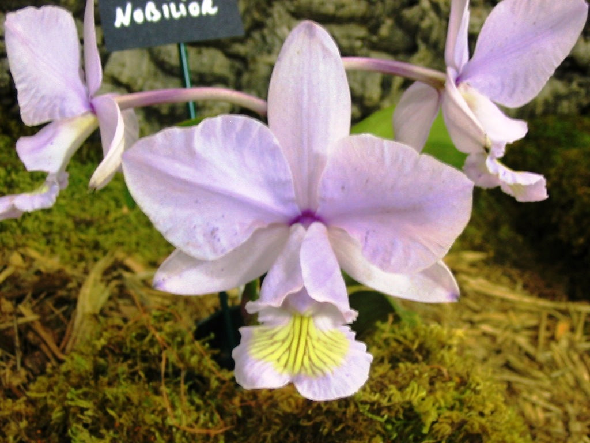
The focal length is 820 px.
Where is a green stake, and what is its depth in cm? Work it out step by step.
Location: (192, 116)
Edge pixels: (180, 43), (232, 348)
Size in the image = √((232 − 180)² + (348 − 43)²) = 309 px
True size ≈ 11.0 cm
Depth = focal length × true size / size in the image = 820 × 11.0 / 309 = 29.2 cm
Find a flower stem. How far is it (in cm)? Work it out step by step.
Location: (192, 96)
Edge pixels: (115, 97), (265, 101)
Size in the image = √((265 − 115)² + (101 − 97)²) = 150 px
True size ≈ 4.5 cm
Depth = focal length × true size / size in the image = 820 × 4.5 / 150 = 24.6 cm
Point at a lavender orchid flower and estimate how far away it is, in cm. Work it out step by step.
Location: (299, 220)
Edge pixels: (217, 116), (370, 359)
Size in the image = √((370 − 217)² + (359 − 116)²) = 287 px
True size ≈ 7.7 cm
Depth = focal length × true size / size in the image = 820 × 7.7 / 287 = 22.0 cm
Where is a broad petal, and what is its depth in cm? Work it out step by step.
Location: (309, 104)
Edge pixels: (307, 207), (309, 23)
Size in the image = √((309 − 307)² + (207 − 23)²) = 184 px
True size ≈ 5.0 cm
Depth = focal length × true size / size in the image = 820 × 5.0 / 184 = 22.3 cm
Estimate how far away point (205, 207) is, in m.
0.22
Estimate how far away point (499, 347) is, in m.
0.41
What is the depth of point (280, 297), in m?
0.22
